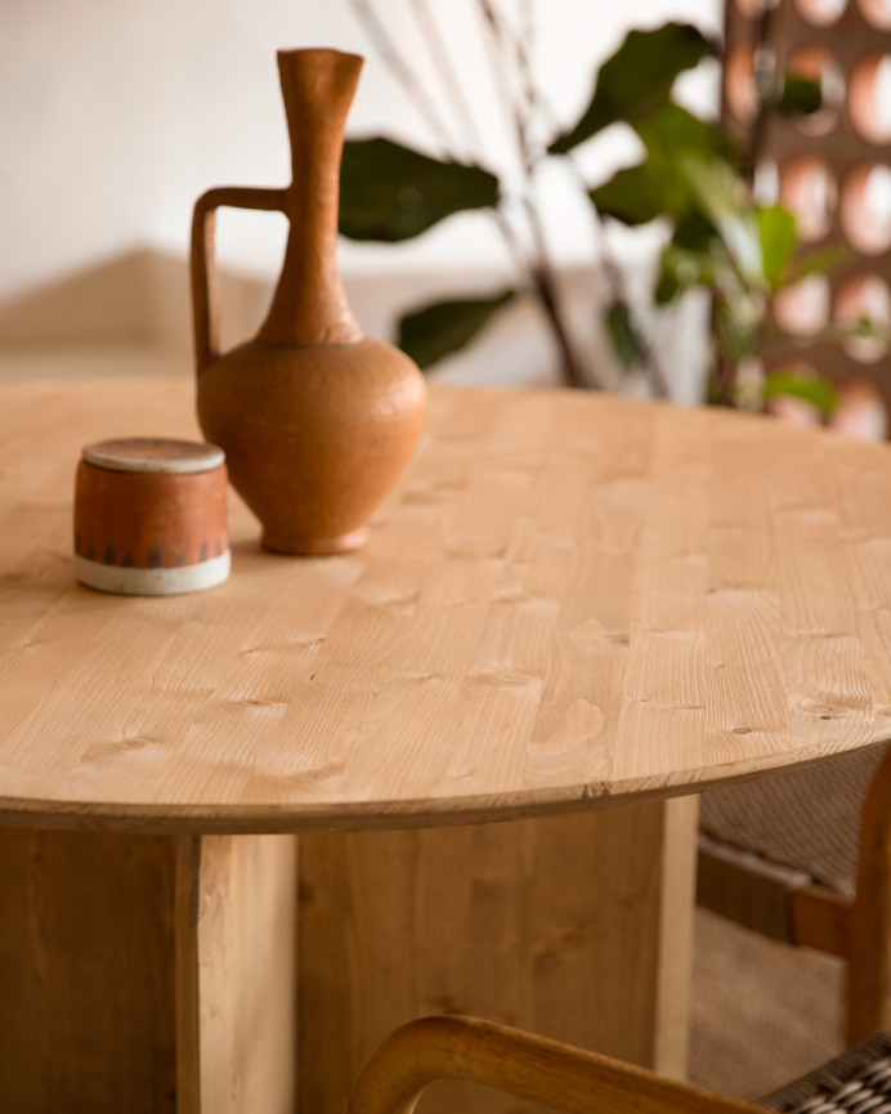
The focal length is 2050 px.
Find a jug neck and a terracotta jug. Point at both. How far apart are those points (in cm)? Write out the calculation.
Jug neck: at (314, 200), depth: about 127.9 cm
Terracotta jug: at (308, 348), depth: about 128.4 cm
Gap in the image plane: about 9.2 cm
Depth gap = 128.4 - 127.9 = 0.5 cm
Straight-line distance = sqrt(gap in the image plane^2 + depth gap^2) = sqrt(9.2^2 + 0.5^2) = 9.2 cm
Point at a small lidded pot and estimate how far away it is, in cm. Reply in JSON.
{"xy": [151, 517], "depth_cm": 121.2}
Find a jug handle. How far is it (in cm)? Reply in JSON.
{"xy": [209, 264], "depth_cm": 134.0}
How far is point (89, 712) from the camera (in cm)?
108.9
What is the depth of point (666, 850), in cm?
144.7
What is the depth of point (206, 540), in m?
1.24
